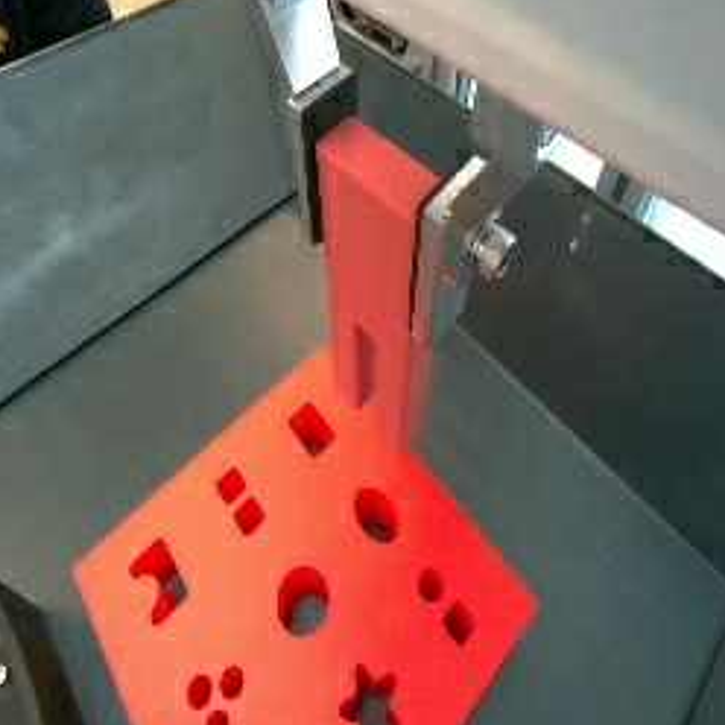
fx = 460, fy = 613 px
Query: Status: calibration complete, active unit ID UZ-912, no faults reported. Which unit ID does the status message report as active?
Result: UZ-912
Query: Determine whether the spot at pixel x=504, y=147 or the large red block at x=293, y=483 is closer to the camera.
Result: the spot at pixel x=504, y=147
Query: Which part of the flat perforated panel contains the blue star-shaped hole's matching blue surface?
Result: None; the panel is red.
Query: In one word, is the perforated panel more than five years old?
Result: Unknown
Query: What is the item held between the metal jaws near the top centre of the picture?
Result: A red two-pronged block
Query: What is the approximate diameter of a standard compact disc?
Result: About 12 centimetres
